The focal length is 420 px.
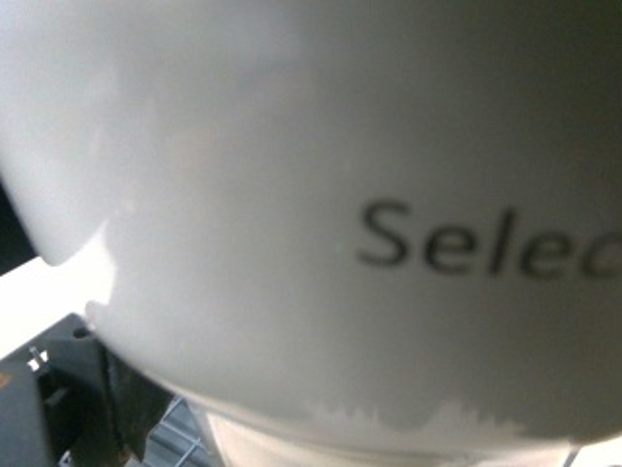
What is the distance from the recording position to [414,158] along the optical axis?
0.137 feet

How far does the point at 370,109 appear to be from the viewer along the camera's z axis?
0.133ft

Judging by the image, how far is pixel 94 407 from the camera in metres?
0.082

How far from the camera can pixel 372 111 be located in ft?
0.133

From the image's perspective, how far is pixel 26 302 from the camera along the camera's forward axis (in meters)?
0.398

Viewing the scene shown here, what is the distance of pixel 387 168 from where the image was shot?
42 mm

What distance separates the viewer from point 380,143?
4.2 cm

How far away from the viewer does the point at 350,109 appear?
0.041 meters

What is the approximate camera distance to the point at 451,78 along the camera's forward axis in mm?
39
